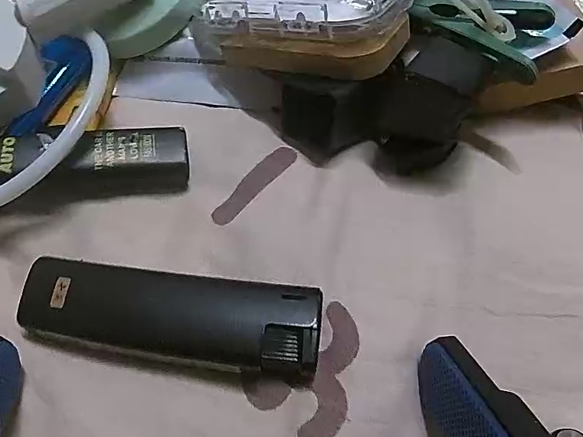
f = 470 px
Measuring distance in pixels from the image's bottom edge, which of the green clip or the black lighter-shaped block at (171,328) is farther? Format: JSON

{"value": "the green clip"}

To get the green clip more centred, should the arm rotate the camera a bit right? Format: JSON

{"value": "yes"}

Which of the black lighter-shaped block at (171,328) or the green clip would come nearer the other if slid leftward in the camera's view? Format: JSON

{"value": "the green clip"}

